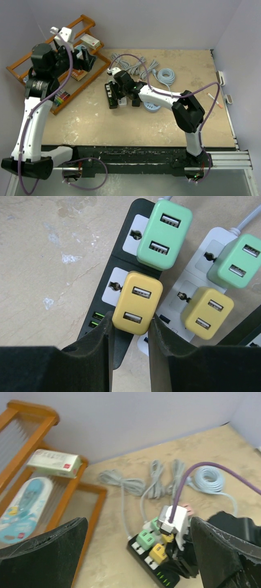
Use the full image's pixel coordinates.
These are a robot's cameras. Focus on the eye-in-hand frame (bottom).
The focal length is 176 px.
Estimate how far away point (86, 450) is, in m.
0.61
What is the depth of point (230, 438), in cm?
84.6
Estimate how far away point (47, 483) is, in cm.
43.1
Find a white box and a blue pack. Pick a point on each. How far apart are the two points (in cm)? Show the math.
White box: at (55, 463), depth ≈ 42.7 cm
Blue pack: at (24, 506), depth ≈ 38.9 cm
Difference across the image ≈ 11.3 cm
Depth difference = 42.7 − 38.9 = 3.8 cm
Distance = √(difference across the image² + depth difference²) = √(11.3² + 3.8²) = 11.9 cm
